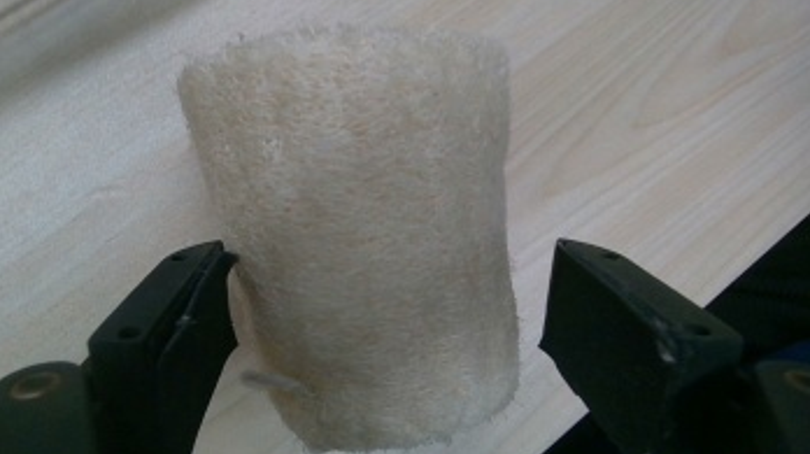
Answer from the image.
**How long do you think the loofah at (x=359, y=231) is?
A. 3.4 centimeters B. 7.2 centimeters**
B. 7.2 centimeters

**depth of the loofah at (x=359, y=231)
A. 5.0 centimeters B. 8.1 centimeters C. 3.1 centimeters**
B. 8.1 centimeters

